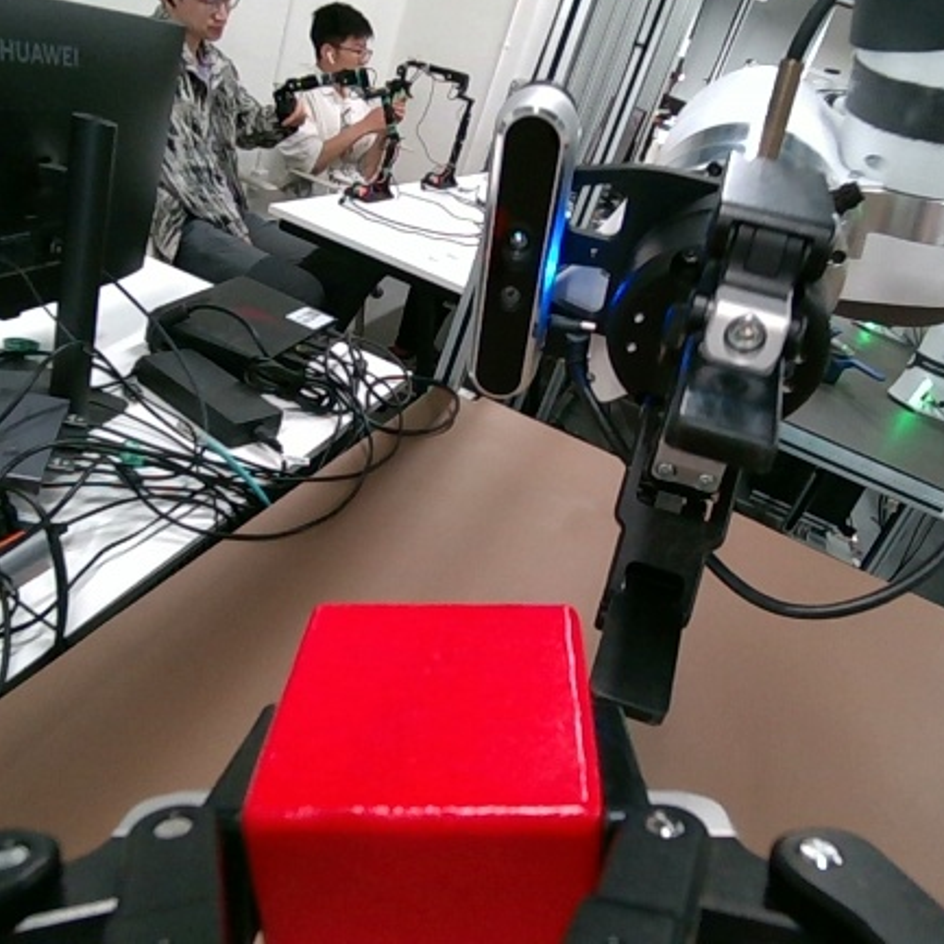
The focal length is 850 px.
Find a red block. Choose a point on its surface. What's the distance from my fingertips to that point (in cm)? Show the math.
Where the fingertips would meet: pixel (440, 749), depth ≈ 16.4 cm
Red block: pixel (426, 803), depth ≈ 11.2 cm
Ahead = object depth - fingertip depth = 11.2 - 16.4 = -5.2 cm
Right of the fingertips ≈ 0.1 cm
Down from the fingertips ≈ -1.3 cm
Total distance = sqrt(ahead^2 + right^2 + down^2) = sqrt((-5.2)^2 + 0.1^2 + (-1.3)^2) = 5.4 cm
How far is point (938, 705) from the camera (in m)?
1.03
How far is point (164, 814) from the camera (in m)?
0.12
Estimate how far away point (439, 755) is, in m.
0.12
